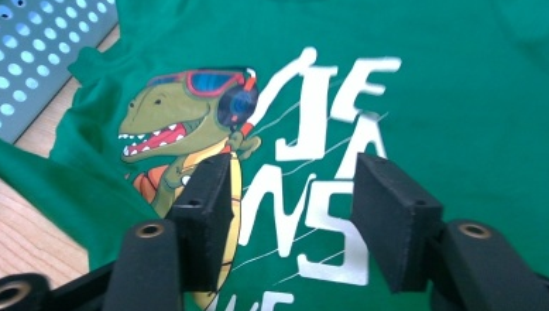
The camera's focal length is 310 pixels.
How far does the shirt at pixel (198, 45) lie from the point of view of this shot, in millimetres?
242 mm
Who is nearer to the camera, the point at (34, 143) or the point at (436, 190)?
the point at (436, 190)
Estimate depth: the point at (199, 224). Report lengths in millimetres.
70 mm
